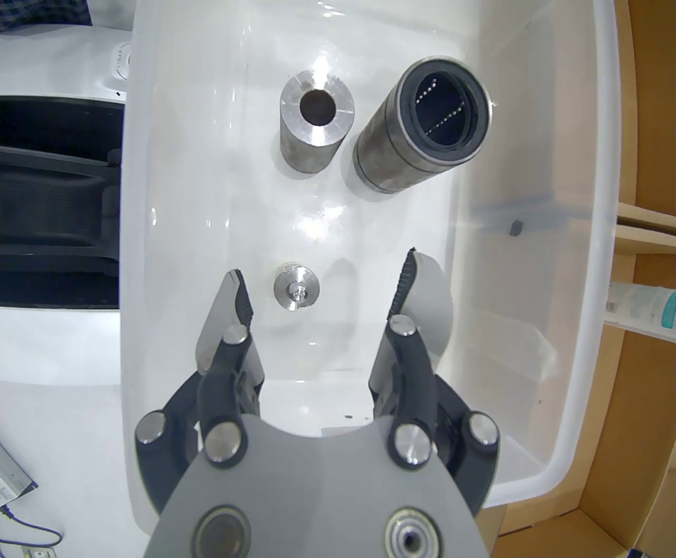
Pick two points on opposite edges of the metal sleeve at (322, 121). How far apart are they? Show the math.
Actual span ~ 3.7 cm
Edge pixels: (280, 121), (353, 121)
Span in pixels = 353 - 280 = 73 px
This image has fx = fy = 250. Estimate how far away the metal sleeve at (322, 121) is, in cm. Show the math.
Depth = focal length * actual span / span in pixels = 250 * 3.7 / 73 = 12.7 cm
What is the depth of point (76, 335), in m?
0.379
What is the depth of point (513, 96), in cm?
14.7
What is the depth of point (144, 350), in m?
0.082
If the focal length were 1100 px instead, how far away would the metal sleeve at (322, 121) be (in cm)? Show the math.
Depth = focal length * actual span / span in pixels = 1100 * 3.7 / 73 = 55.8 cm
